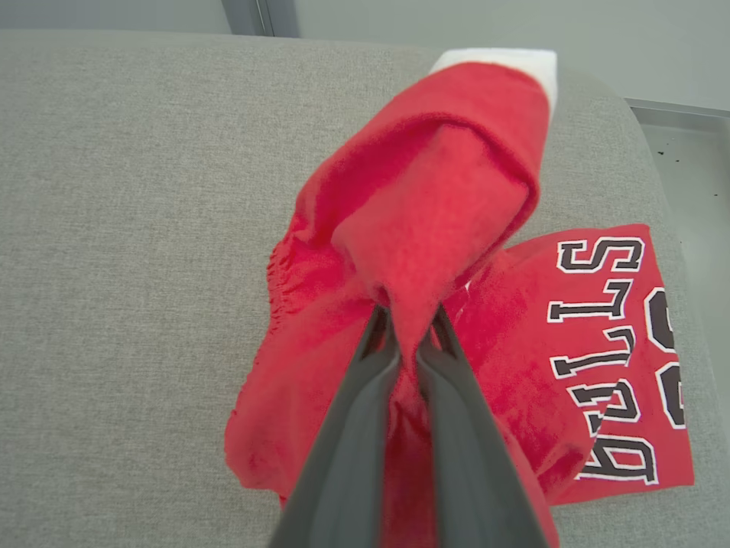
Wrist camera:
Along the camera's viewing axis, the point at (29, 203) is 25.0 centimeters out.
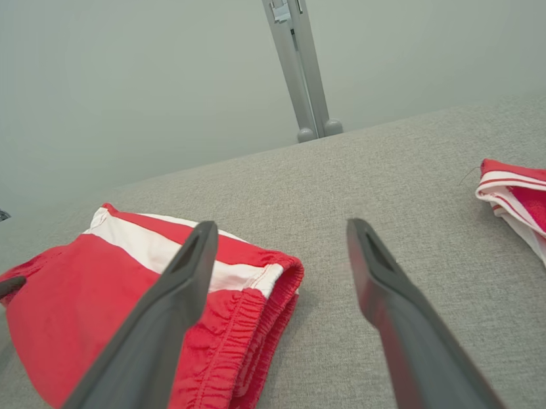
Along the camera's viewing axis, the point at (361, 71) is 67.3 centimeters out.
